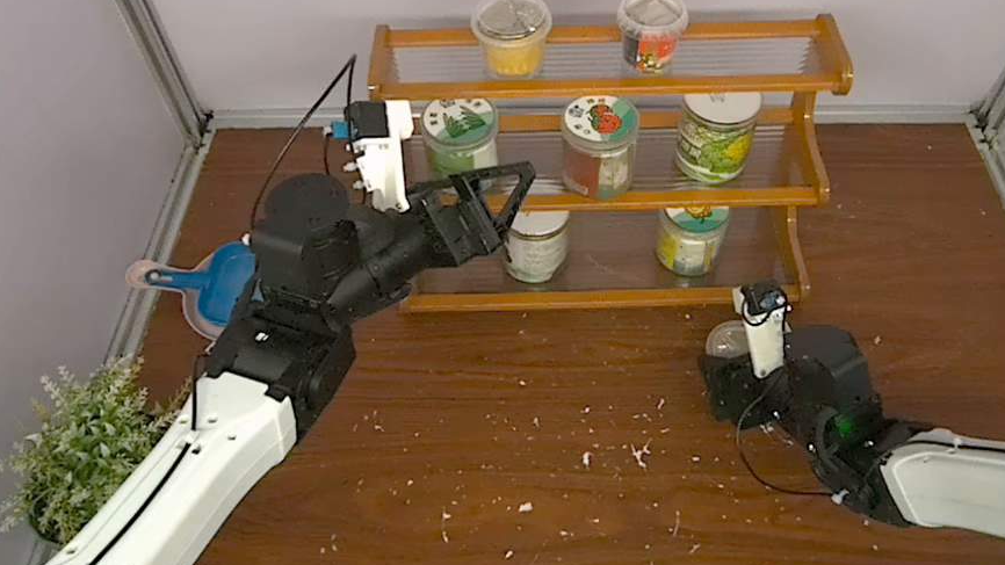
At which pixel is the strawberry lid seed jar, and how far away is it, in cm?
(600, 130), 88.8 cm
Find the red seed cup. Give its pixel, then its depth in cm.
(651, 19), 84.1 cm
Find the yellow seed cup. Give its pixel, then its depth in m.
(511, 24), 0.837 m
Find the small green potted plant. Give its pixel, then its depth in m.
(81, 417), 0.757 m
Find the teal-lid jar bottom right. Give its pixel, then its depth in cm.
(689, 241), 99.4 cm
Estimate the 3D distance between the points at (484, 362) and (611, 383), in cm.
15.0
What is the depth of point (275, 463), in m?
0.557
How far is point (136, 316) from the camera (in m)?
1.088
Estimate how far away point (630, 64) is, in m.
0.875
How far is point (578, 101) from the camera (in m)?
0.916
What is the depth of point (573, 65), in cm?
90.0
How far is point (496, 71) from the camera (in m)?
0.870
